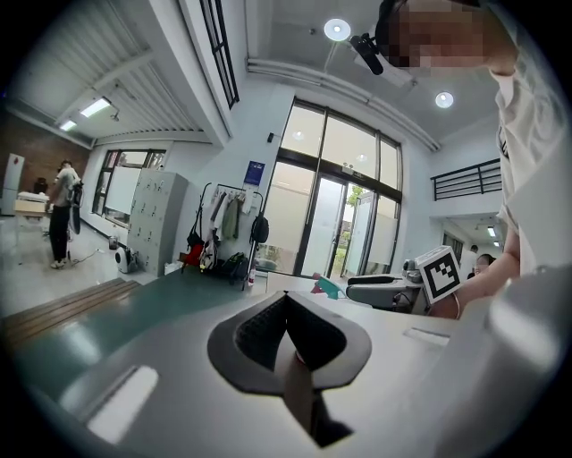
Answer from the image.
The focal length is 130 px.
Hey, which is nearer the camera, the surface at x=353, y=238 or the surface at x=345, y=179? That's the surface at x=345, y=179.
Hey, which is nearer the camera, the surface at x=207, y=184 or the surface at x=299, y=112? That's the surface at x=207, y=184.
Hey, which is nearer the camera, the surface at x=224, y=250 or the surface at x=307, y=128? That's the surface at x=224, y=250.
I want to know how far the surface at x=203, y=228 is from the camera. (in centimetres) 204 cm.
